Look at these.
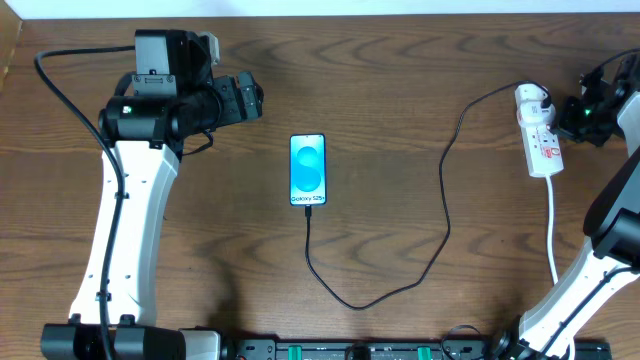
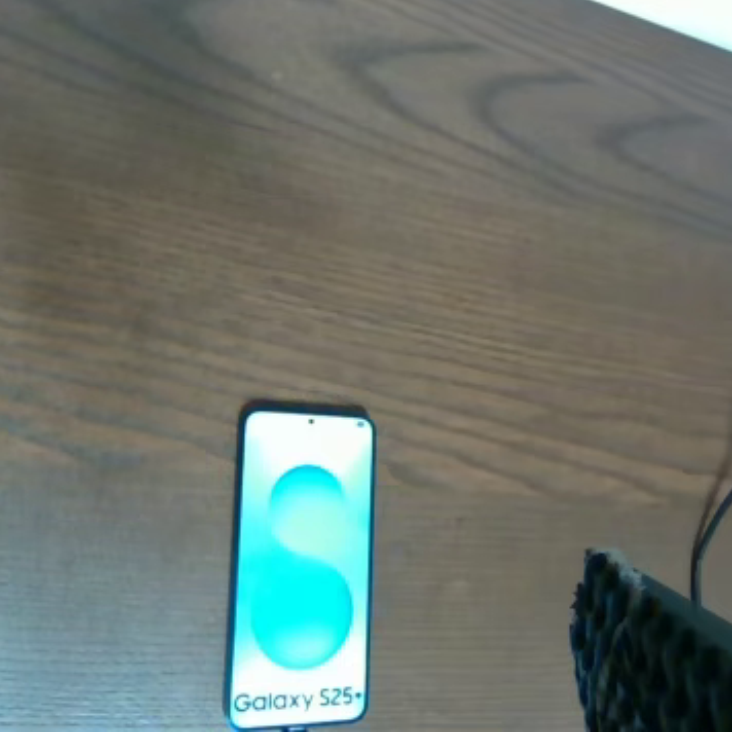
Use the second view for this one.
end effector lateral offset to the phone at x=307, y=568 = 16 mm right
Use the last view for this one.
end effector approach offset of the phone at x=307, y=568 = 189 mm
